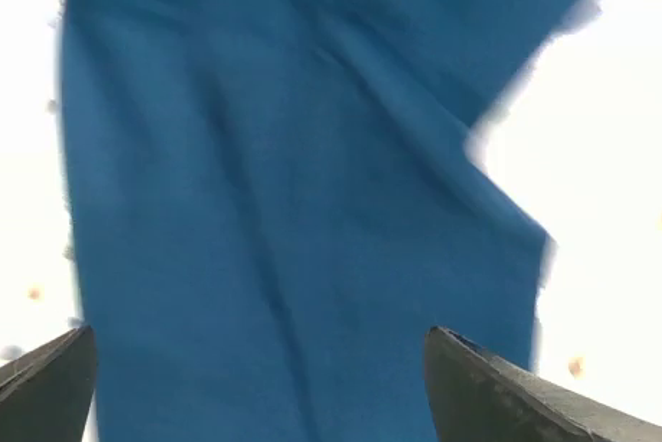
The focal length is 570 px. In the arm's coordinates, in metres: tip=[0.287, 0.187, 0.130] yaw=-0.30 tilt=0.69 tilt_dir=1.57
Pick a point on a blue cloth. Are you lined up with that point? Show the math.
Blue cloth: at (278, 81)
Where the gripper would land if it went straight down: (319, 260)
Error right in the image ≈ -0.020 m
Error up in the image ≈ 0.078 m
Image right, in the arm's axes = (cos(yaw), sin(yaw)) = (cos(-0.30), sin(-0.30)) = (0.955, -0.296)
Image up, in the arm's axes = (-sin(yaw), cos(yaw)) = (0.296, 0.955)
Move = error right · image right + error up · image up = -0.020 · (0.955, -0.296) + 0.078 · (0.296, 0.955) = (0.004, 0.080) m
Goal = tip + move = (0.287, 0.187) + (0.004, 0.080) = (0.291, 0.267) m
Length of the move = √(0.004² + 0.080²) = 0.080 m
Lined up (within 0.02 m)? 0.080 ≥ 0.02, so no
